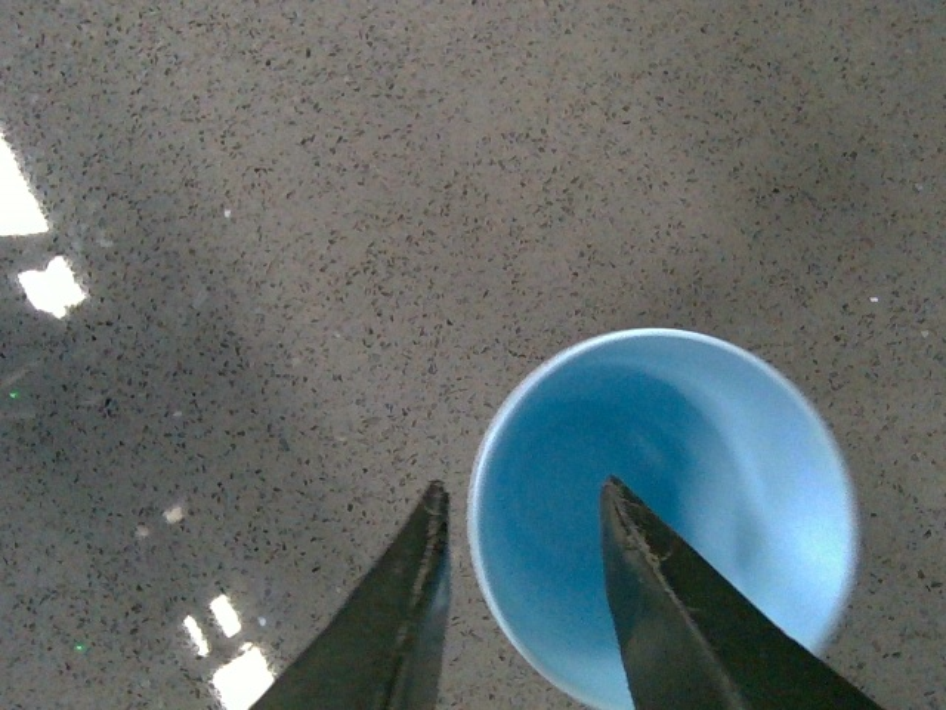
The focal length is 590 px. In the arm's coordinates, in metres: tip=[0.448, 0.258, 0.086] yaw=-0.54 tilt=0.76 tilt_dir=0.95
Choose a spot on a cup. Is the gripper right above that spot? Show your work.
Cup: at (733, 506)
Spot straight below the gripper: (494, 495)
Error right in the image ≈ 0.067 m
Error up in the image ≈ -0.002 m
Image right, in the arm's axes = (cos(yaw), sin(yaw)) = (cos(-0.54), sin(-0.54)) = (0.858, -0.514)
Image up, in the arm's axes = (-sin(yaw), cos(yaw)) = (0.514, 0.858)
Move = error right × image right + error up × image up = 0.067 × (0.858, -0.514) + (-0.002) × (0.514, 0.858) = (0.056, -0.036) m
Target = tip + move = (0.448, 0.258) + (0.056, -0.036) = (0.504, 0.222) m
Length of the move = √(0.056² + (-0.036)²) = 0.067 m
Lined up (within 0.02 m)? 0.067 ≥ 0.02, so no
